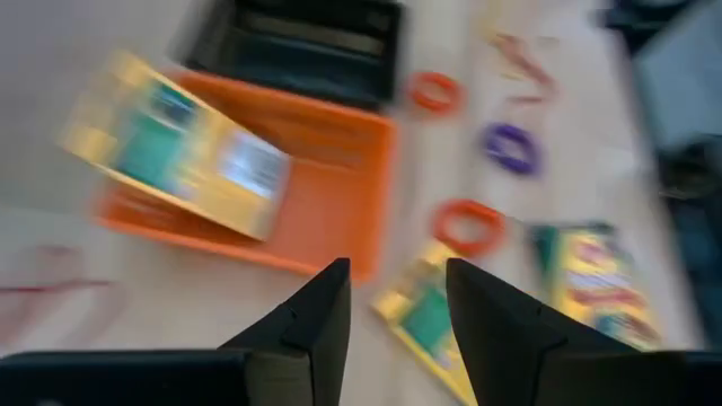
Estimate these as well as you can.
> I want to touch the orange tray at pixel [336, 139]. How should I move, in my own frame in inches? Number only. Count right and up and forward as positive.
-1.2, +0.5, +6.5
